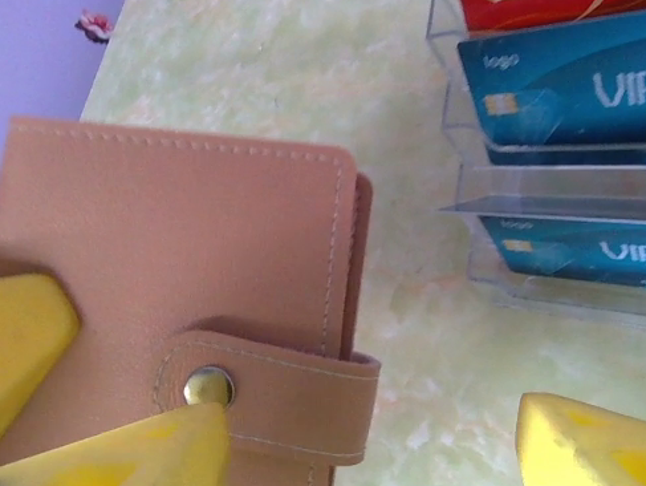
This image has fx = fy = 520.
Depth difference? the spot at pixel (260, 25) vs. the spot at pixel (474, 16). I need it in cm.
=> Approximately 24 centimeters.
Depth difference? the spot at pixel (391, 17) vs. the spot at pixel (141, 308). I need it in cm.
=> Approximately 21 centimeters.
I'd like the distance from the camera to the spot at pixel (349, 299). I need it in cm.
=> I'd say 11 centimeters.
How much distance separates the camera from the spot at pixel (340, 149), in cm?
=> It's about 11 centimeters away.
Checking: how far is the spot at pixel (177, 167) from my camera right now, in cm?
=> About 11 centimeters from the camera.
